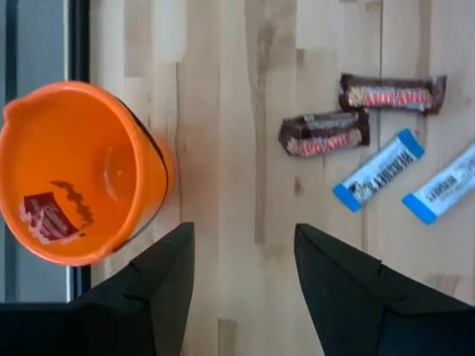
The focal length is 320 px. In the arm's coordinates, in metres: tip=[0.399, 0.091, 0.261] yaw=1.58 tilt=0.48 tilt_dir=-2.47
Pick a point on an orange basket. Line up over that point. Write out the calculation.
Orange basket: pixel (85, 167)
Going straight down, the gripper lands at: (298, 202)
Gap right in the image ≈ -0.255 m
Gap up in the image ≈ 0.044 m
Image right, in the arm's axes = (cos(yaw), sin(yaw)) = (cos(1.58), sin(1.58)) = (-0.009, 1.000)
Image up, in the arm's axes = (-sin(yaw), cos(yaw)) = (-1.000, -0.009)
Move = gap right * image right + gap up * image up = -0.255 * (-0.009, 1.000) + 0.044 * (-1.000, -0.009) = (-0.042, -0.255) m
New position = tip + move = (0.399, 0.091) + (-0.042, -0.255) = (0.357, -0.164) m
Length of the move = sqrt((-0.042)^2 + (-0.255)^2) = 0.258 m
Lined up already (within 0.02 m)? 0.258 >= 0.02, so no
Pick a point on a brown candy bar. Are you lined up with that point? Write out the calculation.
Brown candy bar: pixel (404, 94)
Going straight down, the gripper lands at: (298, 202)
Gap right in the image ≈ 0.104 m
Gap up in the image ≈ 0.107 m
Image right, in the arm's axes = (cos(yaw), sin(yaw)) = (cos(1.58), sin(1.58)) = (-0.009, 1.000)
Image up, in the arm's axes = (-sin(yaw), cos(yaw)) = (-1.000, -0.009)
Move = gap right * image right + gap up * image up = 0.104 * (-0.009, 1.000) + 0.107 * (-1.000, -0.009) = (-0.108, 0.103) m
New position = tip + move = (0.399, 0.091) + (-0.108, 0.103) = (0.291, 0.194) m
Length of the move = sqrt((-0.108)^2 + 0.103^2) = 0.149 m
Lined up (within 0.02 m)? 0.149 >= 0.02, so no
